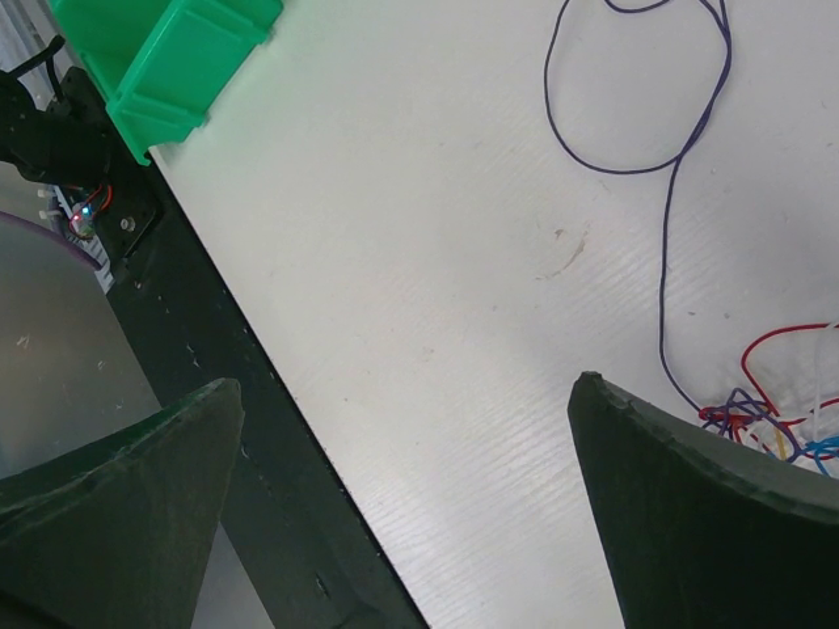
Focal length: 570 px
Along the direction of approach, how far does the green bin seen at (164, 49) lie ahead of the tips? 315 millimeters
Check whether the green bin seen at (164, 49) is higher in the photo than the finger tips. yes
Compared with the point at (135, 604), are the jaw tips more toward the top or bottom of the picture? top
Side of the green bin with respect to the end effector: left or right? left
